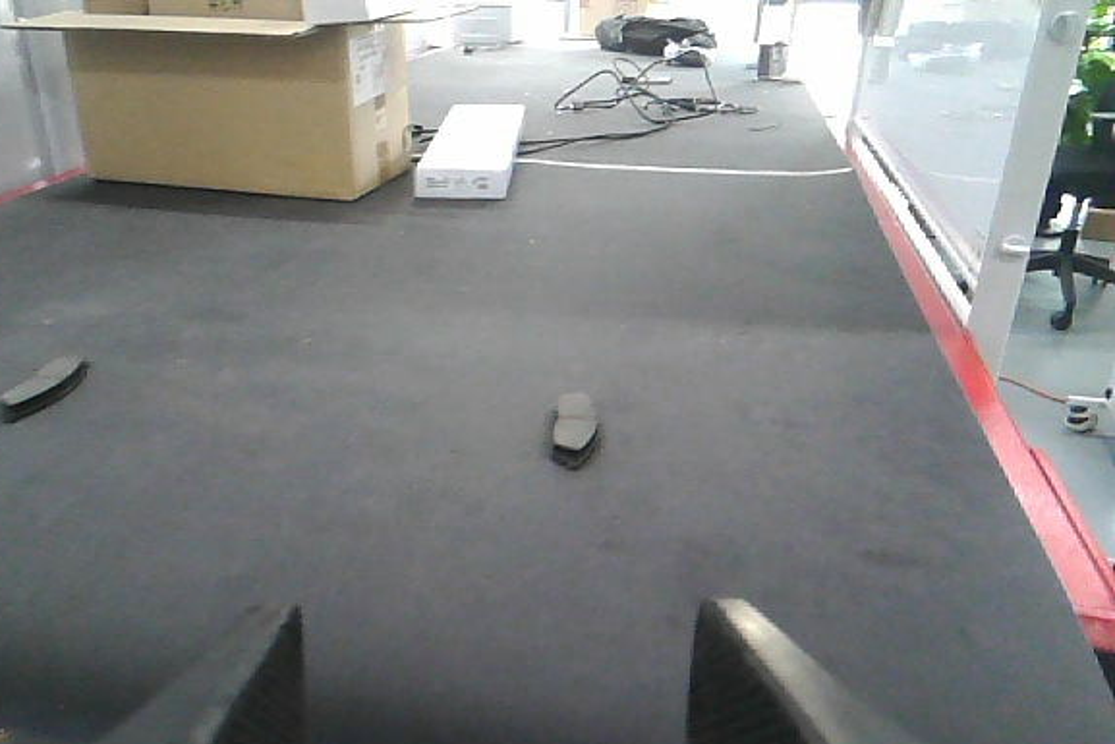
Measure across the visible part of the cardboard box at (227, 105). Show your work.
Actual size ≈ 50.7 cm
Opposite edges: (78, 99), (408, 114)
Apparent size = √((408 - 78)² + (114 - 99)²) = 330 px
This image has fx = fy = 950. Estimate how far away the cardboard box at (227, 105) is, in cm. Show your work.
Distance = focal length × actual size / apparent size = 950 × 50.7 / 330 = 146.0 cm
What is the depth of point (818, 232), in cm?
129.4
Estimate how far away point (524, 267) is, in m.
1.162
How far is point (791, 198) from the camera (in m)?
1.467
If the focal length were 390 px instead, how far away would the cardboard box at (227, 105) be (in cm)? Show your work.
Distance = focal length × actual size / apparent size = 390 × 50.7 / 330 = 59.9 cm
